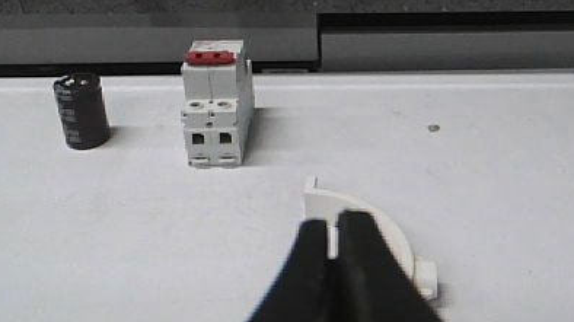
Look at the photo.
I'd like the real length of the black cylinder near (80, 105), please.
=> 5.2 cm.
